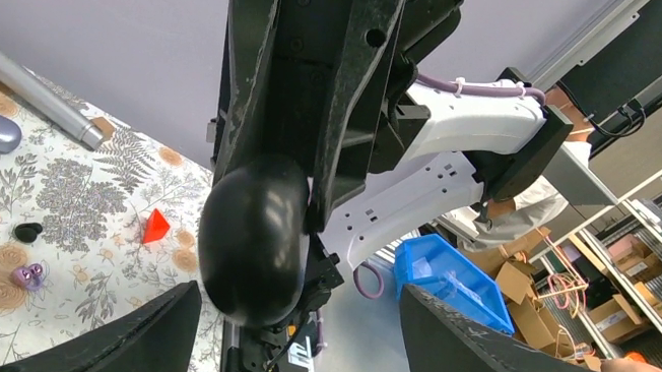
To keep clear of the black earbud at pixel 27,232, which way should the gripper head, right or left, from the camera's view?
Right
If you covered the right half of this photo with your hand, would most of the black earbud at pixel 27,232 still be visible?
Yes
